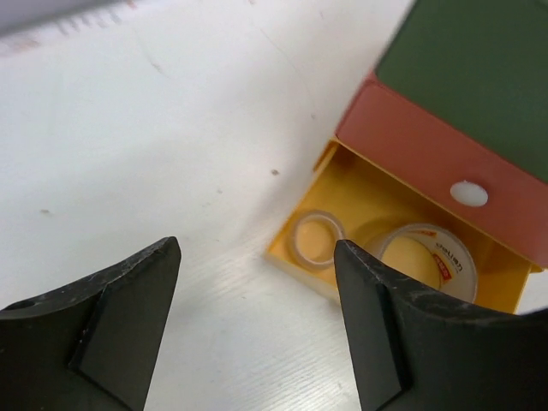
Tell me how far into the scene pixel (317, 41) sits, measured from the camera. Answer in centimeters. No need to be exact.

36

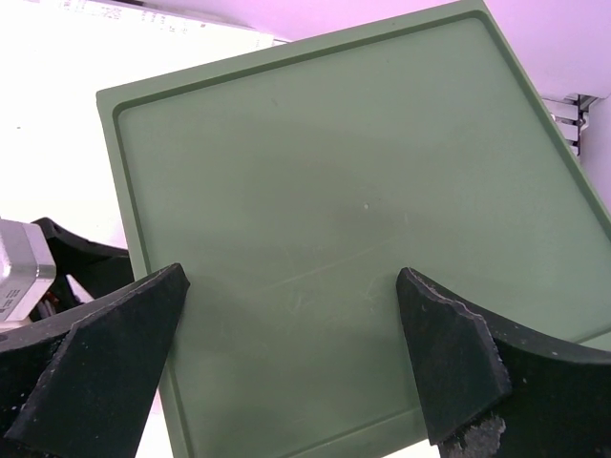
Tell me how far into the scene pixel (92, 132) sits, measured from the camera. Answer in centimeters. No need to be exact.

41

